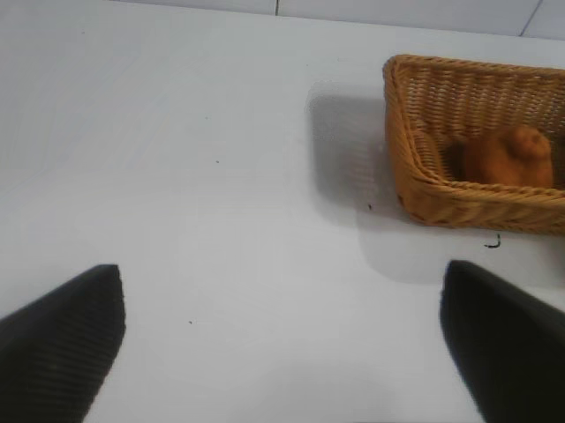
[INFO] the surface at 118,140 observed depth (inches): 17.2
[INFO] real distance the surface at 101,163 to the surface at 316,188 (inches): 7.8
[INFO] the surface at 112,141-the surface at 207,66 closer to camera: surface at 112,141
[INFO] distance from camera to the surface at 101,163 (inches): 16.4
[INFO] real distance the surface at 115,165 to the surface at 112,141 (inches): 1.3
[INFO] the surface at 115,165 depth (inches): 16.4
